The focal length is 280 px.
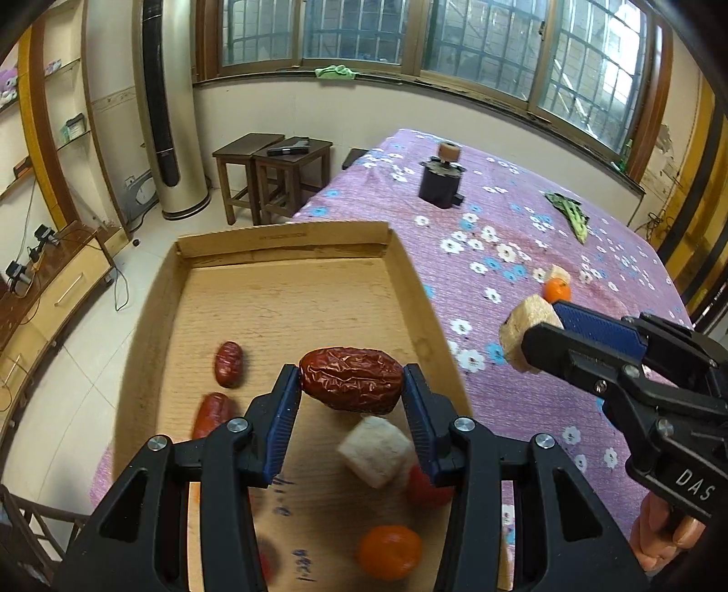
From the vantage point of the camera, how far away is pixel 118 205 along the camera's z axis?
4.146 ft

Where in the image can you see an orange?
[389,552]

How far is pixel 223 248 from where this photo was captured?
23.4 cm

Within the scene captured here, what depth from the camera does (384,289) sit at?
246mm

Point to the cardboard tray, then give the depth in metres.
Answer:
[282, 255], 0.254 metres

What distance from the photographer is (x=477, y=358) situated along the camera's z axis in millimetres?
219

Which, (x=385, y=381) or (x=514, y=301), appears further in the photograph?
(x=514, y=301)

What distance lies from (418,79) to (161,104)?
1375 mm

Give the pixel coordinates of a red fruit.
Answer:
[428,490]

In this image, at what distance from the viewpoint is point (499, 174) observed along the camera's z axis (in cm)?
52.9

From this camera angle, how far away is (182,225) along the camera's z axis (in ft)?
5.098

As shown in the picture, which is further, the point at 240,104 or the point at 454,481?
the point at 240,104

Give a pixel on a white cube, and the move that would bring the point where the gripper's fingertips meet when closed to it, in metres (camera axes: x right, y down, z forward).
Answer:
[376, 451], offset (0.013, 0.043, -0.002)

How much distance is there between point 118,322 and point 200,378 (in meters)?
1.352

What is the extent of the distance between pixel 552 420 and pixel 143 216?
2324 mm

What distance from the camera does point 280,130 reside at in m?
1.382

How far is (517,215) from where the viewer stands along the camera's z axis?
0.399 meters

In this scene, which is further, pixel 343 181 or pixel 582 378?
pixel 343 181

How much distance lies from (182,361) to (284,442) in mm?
142

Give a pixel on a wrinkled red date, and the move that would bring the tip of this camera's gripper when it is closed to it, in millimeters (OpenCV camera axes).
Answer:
(351,379), offset (1, -4, -26)

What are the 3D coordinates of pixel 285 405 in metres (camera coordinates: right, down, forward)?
(-0.023, 0.037, 0.091)

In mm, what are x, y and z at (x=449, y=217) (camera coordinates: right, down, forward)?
(131, -107, 345)
